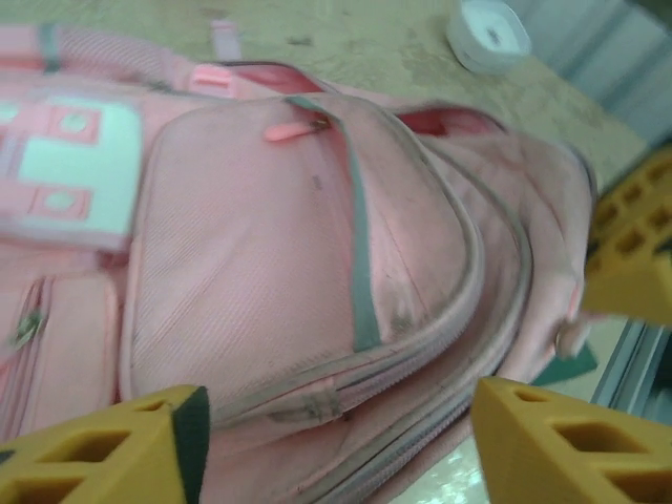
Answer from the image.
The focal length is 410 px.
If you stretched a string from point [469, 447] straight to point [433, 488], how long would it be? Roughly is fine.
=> around 4 cm
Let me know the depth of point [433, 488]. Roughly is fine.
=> around 25 cm
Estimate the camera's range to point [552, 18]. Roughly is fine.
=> around 61 cm
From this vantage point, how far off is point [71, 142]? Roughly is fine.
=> around 24 cm
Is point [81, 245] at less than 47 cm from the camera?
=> yes
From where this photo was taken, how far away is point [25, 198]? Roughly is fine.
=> around 21 cm
